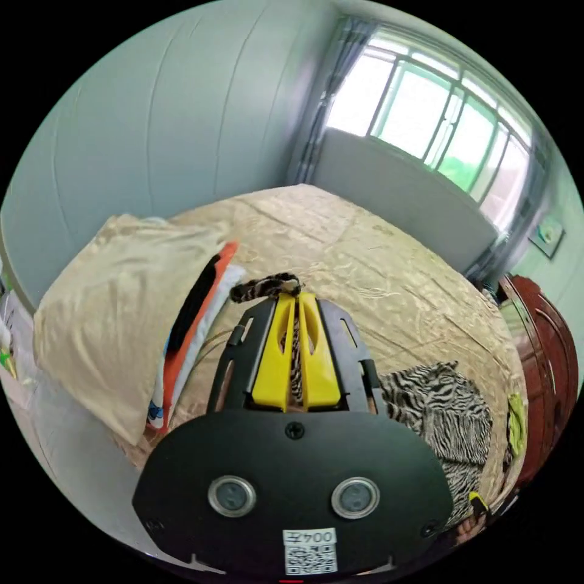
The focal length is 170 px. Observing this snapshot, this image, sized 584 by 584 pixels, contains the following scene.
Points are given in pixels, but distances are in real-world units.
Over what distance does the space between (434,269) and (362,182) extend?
1555 mm

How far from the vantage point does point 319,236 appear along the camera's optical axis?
2.318 ft

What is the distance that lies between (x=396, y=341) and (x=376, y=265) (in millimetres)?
371

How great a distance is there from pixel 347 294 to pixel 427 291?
553mm

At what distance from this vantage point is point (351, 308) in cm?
50.0

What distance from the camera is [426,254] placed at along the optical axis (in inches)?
43.74

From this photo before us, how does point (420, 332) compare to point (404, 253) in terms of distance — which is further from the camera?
point (404, 253)

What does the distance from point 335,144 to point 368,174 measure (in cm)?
61.6

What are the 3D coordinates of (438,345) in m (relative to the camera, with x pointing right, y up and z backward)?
(0.558, -0.183, -0.513)

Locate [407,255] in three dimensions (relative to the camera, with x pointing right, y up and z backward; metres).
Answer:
(0.713, 0.269, -0.932)

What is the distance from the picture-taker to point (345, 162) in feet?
5.851

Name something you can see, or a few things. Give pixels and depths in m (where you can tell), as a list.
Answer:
- sleeve [266, 288]
- bed [365, 255]: 0.739 m

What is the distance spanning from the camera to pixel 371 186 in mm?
1799

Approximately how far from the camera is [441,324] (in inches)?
23.46

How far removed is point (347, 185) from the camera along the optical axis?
193.8cm

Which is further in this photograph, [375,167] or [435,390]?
[375,167]

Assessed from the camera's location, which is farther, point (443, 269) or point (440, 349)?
point (443, 269)

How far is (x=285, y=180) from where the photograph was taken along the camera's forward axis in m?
2.304
